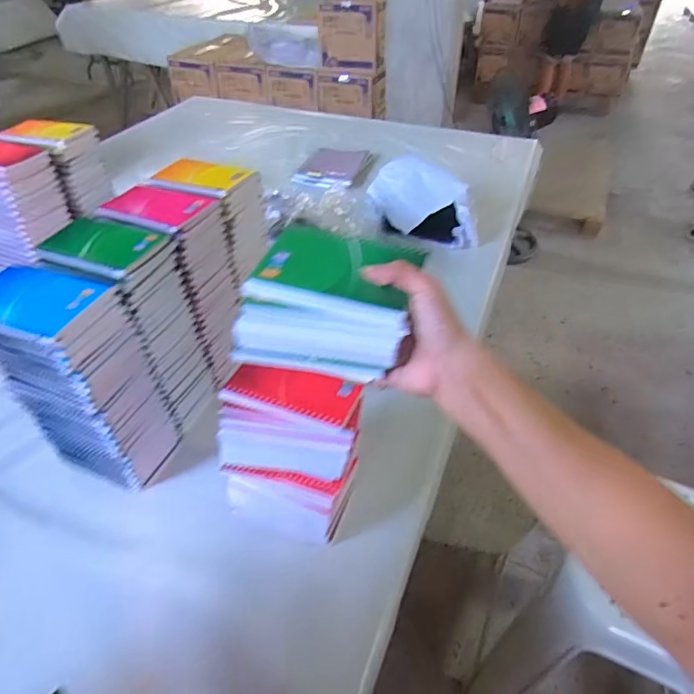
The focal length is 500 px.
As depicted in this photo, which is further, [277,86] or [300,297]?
[277,86]

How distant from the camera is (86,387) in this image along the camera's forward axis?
51.7 cm

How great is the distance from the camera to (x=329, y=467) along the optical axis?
0.52 m

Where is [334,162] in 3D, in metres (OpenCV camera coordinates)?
(-0.035, -0.509, 1.368)

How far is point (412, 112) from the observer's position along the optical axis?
2022mm

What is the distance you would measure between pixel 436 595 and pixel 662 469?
0.99m

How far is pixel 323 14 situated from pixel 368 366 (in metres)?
2.17

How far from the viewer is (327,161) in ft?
4.51

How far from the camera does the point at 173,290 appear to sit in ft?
2.05

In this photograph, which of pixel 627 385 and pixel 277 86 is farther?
pixel 277 86

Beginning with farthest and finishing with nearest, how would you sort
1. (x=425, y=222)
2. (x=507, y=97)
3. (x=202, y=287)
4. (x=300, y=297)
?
1. (x=507, y=97)
2. (x=425, y=222)
3. (x=202, y=287)
4. (x=300, y=297)

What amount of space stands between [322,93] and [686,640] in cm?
236.6

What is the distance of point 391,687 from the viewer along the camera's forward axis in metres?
1.15

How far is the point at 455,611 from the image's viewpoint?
1.33 meters

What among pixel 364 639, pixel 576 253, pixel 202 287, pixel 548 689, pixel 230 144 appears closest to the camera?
pixel 364 639

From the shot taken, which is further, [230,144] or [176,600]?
[230,144]

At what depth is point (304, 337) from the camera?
0.41 m

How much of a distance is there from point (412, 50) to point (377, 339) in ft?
6.14

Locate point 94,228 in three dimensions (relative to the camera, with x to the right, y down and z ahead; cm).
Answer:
(-30.3, -14.2, 59.6)

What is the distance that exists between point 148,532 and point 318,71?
2164 millimetres

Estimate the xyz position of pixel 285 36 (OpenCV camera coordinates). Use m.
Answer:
(-0.295, -1.496, 2.370)

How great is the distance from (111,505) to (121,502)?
12 mm

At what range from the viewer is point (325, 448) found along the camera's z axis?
49.6 centimetres
